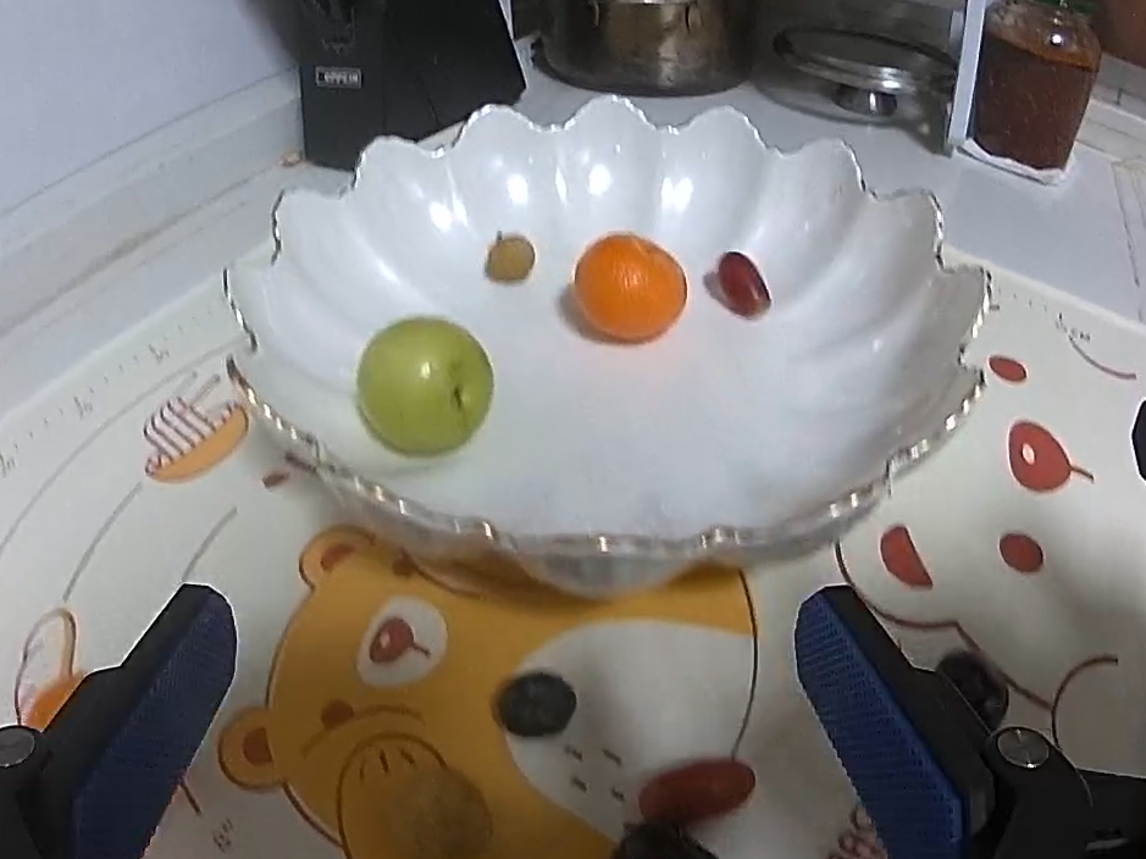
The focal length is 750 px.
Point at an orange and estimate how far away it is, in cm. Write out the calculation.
Position in the image: (629, 292)
Edges: (577, 264), (678, 314)
Apparent span = sqrt((678 - 577)^2 + (314 - 264)^2) = 113 px
Real span: about 4.7 cm
Depth = focal length * real span / apparent span = 750 * 4.7 / 113 = 31.2 cm
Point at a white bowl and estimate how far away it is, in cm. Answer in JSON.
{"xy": [737, 441], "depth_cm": 27.3}
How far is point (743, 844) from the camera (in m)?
0.167
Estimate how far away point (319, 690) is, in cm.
21.4
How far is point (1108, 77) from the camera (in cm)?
48.6
